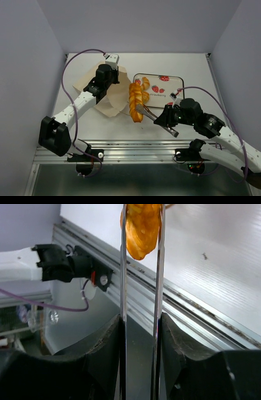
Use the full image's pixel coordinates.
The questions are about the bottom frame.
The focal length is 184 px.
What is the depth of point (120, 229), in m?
0.45
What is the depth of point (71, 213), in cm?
59.2
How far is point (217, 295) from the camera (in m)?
0.30
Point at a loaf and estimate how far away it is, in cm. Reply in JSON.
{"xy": [141, 219], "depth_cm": 17.2}
